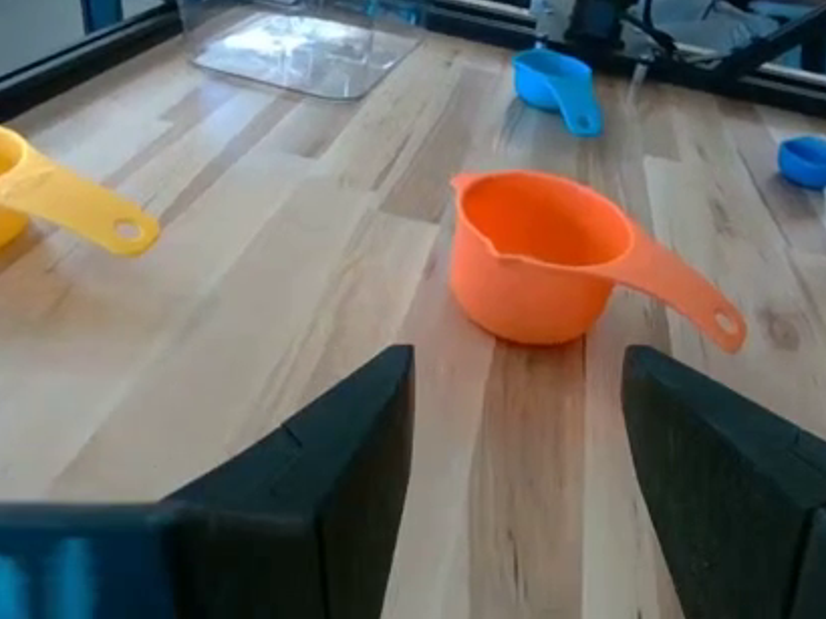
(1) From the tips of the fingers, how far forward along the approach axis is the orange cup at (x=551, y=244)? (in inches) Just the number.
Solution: 9.1
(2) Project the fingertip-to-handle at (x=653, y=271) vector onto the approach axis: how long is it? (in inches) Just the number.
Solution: 6.9
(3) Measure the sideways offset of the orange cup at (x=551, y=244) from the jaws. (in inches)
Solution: right by 1.3
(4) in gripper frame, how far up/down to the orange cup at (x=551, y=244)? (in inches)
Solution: down by 2.1
